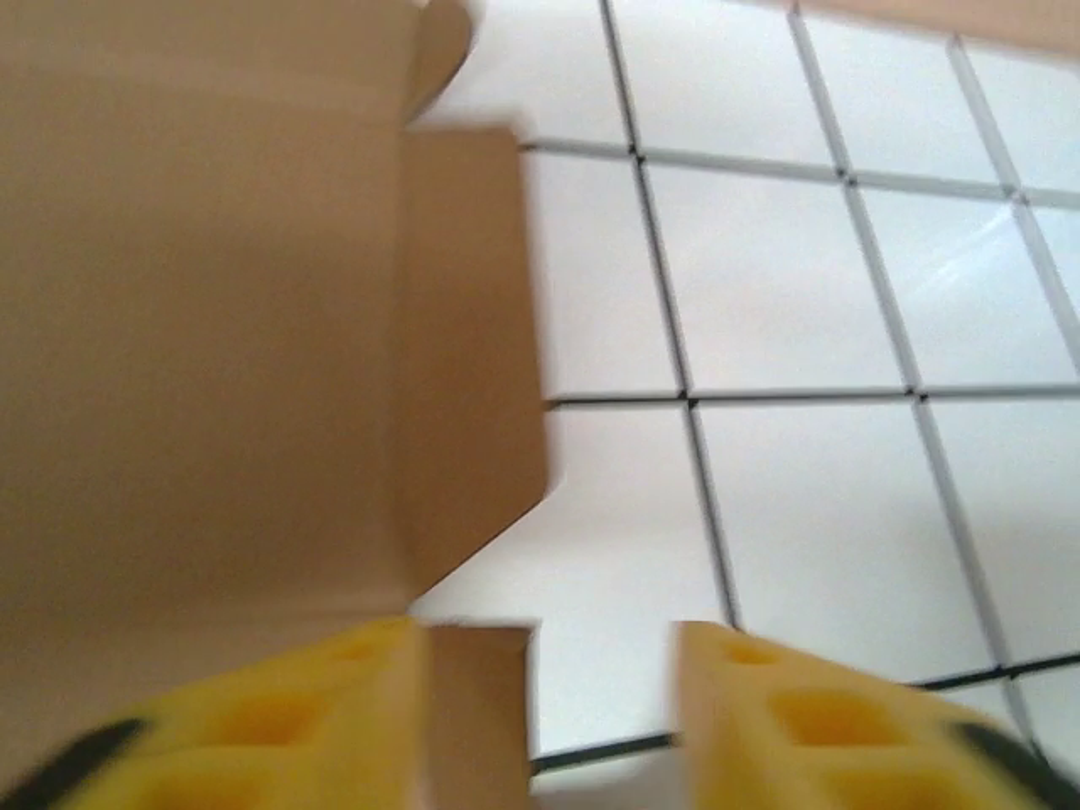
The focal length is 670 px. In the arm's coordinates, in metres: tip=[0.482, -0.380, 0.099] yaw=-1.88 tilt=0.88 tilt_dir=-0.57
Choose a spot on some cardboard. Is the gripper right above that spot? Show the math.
Cardboard: at (272, 409)
Spot straight below the gripper: (440, 659)
Gap right in the picture ≈ -0.050 m
Gap up in the picture ≈ 0.064 m
Picture right, in the arm's axes = (cos(yaw), sin(yaw)) = (cos(-1.88), sin(-1.88)) = (-0.304, -0.953)
Picture up, in the arm's axes = (-sin(yaw), cos(yaw)) = (0.953, -0.304)
Move = gap right * picture right + gap up * picture up = -0.050 * (-0.304, -0.953) + 0.064 * (0.953, -0.304) = (0.076, 0.028) m
Goal = tip + move = (0.482, -0.380) + (0.076, 0.028) = (0.558, -0.352) m
Distance to move = sqrt(0.076^2 + 0.028^2) = 0.081 m
Lined up (within 0.02 m)? 0.081 >= 0.02, so no
